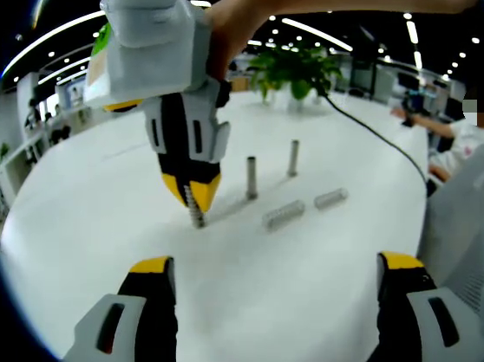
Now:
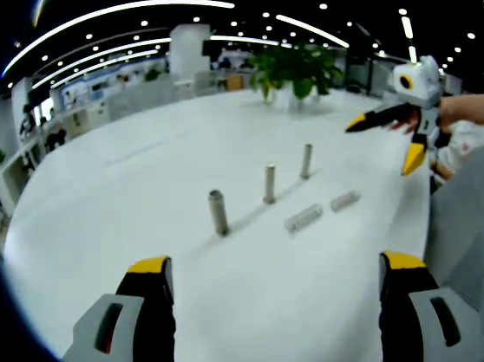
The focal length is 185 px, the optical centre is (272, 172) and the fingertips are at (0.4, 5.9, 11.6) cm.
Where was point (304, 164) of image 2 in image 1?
[291, 162]
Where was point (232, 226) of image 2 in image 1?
[210, 219]
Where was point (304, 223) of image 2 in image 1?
[284, 218]
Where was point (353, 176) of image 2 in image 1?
[344, 175]
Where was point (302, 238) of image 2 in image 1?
[282, 234]
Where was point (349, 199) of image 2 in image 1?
[336, 197]
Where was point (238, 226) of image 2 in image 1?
[216, 219]
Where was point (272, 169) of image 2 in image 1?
[253, 160]
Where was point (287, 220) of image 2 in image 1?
[266, 215]
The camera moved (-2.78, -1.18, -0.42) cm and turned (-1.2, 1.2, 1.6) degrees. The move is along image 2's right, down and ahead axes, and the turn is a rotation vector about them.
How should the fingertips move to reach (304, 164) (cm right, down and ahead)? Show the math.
Same point in image 1: (291, 162)
Lens distortion: too large to triangulate
Estimated depth ~ 29.2 cm
Right of the camera = (x - centre x) * depth / focal length = (304 - 272) * 29.2 / 185 = 5.1 cm
Down from the camera = (y - centre y) * depth / focal length = (164 - 172) * 29.2 / 185 = -1.3 cm
Offset = (right, down, depth) - fingertips = (5.1, -1.3, 29.2) - (0.4, 5.9, 11.6) = (4.7, -7.2, 17.6) cm
Between the fingers? no
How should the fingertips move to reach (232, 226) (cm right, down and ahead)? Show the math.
Same point in image 1: (210, 219)
Lens distortion: small
Without the rotation = (210, 219) rotated by (1.2, -1.2, -1.6) degrees = (207, 217)
Shift in x = 207 - 232 = -25 px
Pixels from centre = 207 - 272 = -65 px
Depth = (focal length * move right - pixels from centre * move ahead) / shift = (185 * (-2.78) - (-65) * (-0.42)) / (-25) = (-514.3 - 27.3) / (-25) = -541.6 / (-25) = 21.7 cm
Right of the camera ~ -5.0 cm
Down from the camera ~ 6.6 cm
Offset = (right, down, depth) - fingertips = (-5.0, 6.6, 21.7) - (0.4, 5.9, 11.6) = (-5.4, 0.7, 10.1) cm
Between the fingers? no
